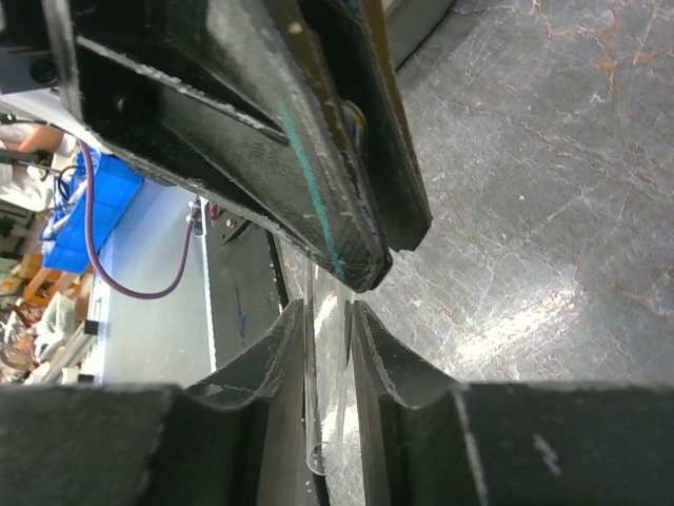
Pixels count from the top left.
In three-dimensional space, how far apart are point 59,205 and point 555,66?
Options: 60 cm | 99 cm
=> 99 cm
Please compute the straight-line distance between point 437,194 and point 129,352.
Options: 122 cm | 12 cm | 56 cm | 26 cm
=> 56 cm
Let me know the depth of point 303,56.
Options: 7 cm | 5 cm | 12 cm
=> 7 cm
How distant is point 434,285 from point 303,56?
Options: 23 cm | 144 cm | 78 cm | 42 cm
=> 23 cm
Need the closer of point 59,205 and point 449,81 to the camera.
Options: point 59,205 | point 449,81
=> point 449,81
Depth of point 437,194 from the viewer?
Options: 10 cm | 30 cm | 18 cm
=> 30 cm
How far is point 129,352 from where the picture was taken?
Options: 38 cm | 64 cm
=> 64 cm
